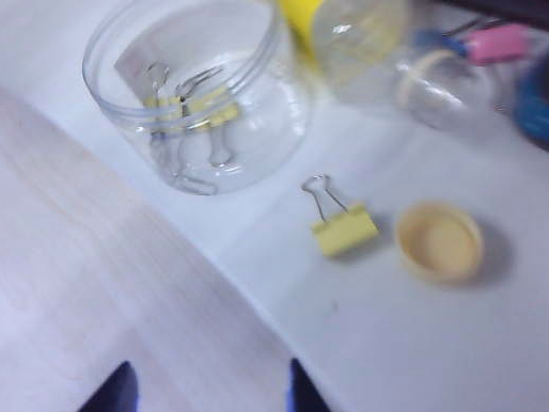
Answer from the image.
Measure how far the yellow binder clip at [338, 233] is from the gripper's fingertips. Round it.
12 centimetres

